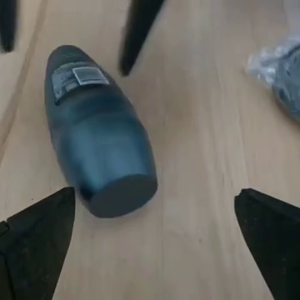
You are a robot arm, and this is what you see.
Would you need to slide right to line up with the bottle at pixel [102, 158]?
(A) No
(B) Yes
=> A
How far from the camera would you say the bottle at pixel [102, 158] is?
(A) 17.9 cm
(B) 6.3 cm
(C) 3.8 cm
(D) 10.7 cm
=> D
